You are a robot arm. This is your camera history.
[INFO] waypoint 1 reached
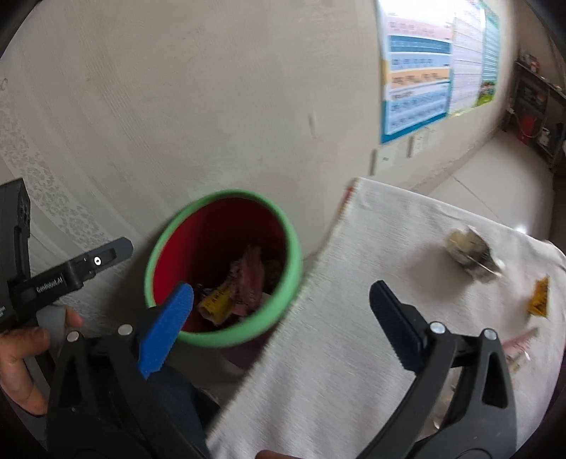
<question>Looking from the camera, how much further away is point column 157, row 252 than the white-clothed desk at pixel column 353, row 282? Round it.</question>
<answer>About 3 in</answer>
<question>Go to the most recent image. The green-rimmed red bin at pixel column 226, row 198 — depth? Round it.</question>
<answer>About 14 in</answer>
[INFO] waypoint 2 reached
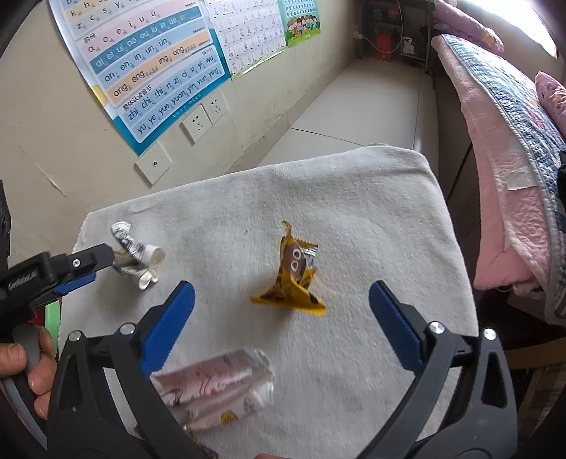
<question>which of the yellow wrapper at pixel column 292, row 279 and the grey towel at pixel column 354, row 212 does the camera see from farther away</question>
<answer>The grey towel</answer>
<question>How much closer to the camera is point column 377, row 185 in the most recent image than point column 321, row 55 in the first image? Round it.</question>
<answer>3 in</answer>
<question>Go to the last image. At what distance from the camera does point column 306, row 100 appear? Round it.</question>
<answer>About 41 in</answer>
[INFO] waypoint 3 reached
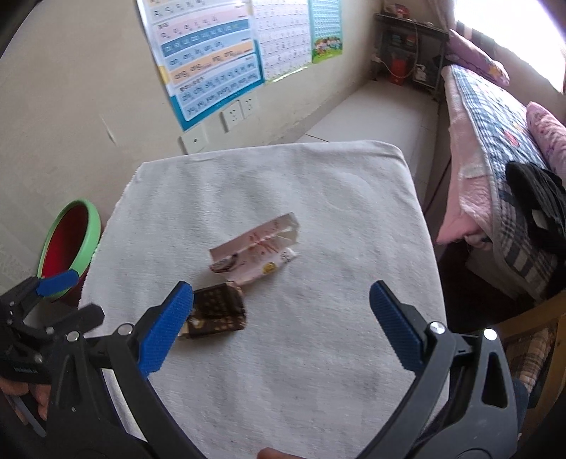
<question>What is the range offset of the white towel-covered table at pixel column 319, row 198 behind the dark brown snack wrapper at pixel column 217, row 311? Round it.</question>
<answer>About 4 in</answer>
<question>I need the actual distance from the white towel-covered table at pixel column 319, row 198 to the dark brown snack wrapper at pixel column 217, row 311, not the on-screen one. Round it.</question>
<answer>About 8 in</answer>
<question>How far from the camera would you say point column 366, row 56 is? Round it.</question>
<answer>About 54 in</answer>
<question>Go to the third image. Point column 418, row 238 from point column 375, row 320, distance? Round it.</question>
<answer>About 5 in</answer>
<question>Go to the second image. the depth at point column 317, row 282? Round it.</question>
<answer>About 7 in</answer>
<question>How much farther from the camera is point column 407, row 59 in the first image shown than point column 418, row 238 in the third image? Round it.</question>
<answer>3 in</answer>
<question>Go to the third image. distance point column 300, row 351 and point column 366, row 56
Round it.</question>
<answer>About 82 in</answer>
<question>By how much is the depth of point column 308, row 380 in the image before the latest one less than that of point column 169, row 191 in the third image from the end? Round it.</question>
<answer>8 in</answer>
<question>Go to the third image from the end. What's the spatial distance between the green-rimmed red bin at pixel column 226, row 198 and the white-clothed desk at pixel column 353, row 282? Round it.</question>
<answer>About 9 in</answer>
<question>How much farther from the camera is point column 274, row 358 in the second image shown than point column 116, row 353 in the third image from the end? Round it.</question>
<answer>4 in</answer>
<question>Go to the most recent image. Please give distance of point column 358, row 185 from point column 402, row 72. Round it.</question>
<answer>About 80 in</answer>
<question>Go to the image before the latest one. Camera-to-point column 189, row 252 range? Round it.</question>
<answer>About 8 in</answer>
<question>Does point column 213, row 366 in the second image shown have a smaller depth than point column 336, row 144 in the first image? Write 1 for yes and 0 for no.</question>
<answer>1</answer>
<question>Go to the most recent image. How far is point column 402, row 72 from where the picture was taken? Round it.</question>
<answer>About 57 in</answer>
